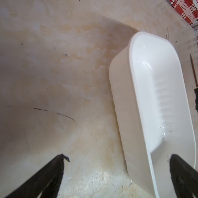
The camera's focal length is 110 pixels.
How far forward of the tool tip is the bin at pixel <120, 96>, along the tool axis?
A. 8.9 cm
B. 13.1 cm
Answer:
A
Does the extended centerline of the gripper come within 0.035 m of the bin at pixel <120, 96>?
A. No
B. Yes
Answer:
B
